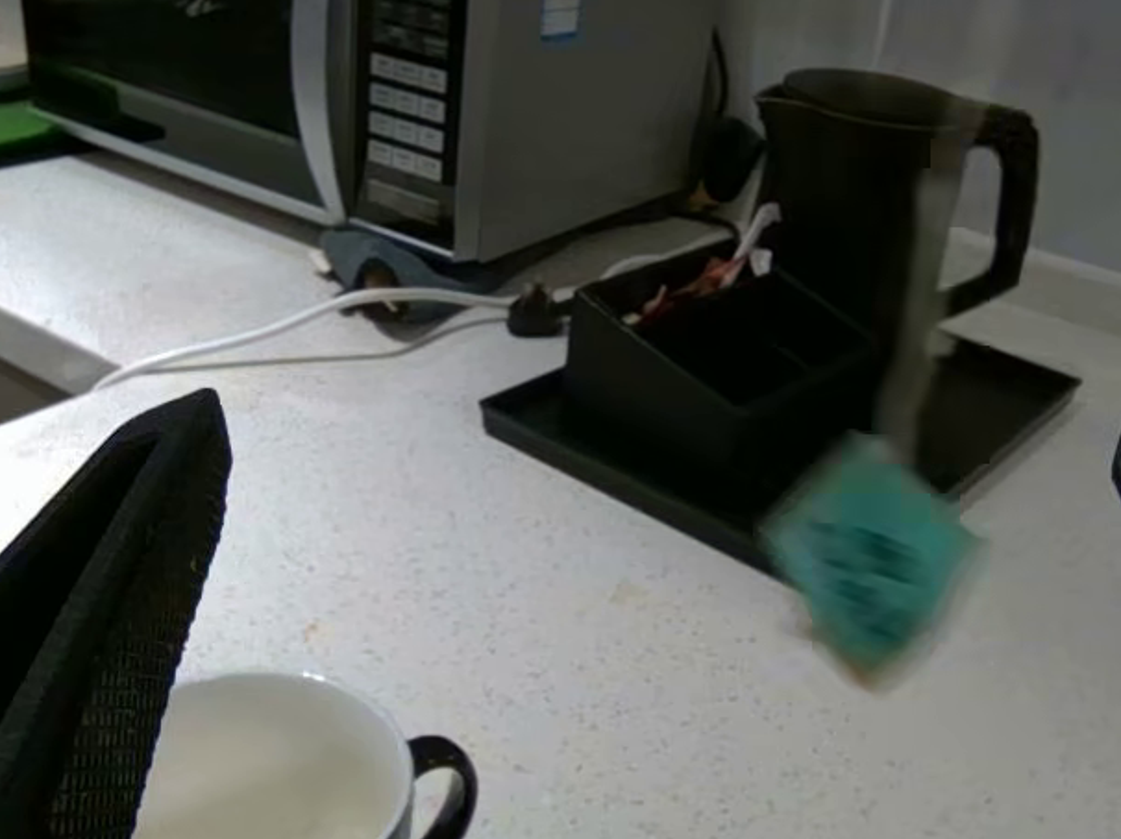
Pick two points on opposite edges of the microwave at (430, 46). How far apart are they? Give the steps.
True span ≈ 57.0 cm
Edge pixels: (23, 2), (705, 76)
Apparent span = √((705 − 23)² + (76 − 2)²) = 686 px
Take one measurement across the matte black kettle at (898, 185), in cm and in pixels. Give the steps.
True span ≈ 16.3 cm
Edge pixels: (898, 78), (898, 339)
Apparent span = 339 − 78 = 261 px
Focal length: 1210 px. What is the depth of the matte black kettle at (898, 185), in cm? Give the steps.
Depth = focal length × true span / apparent span = 1210 × 16.3 / 261 = 75.6 cm
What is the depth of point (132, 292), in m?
0.83
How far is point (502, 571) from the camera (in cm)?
58.9
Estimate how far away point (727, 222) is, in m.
1.08
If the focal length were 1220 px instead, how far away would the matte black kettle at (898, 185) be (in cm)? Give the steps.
Depth = focal length × true span / apparent span = 1220 × 16.3 / 261 = 76.2 cm
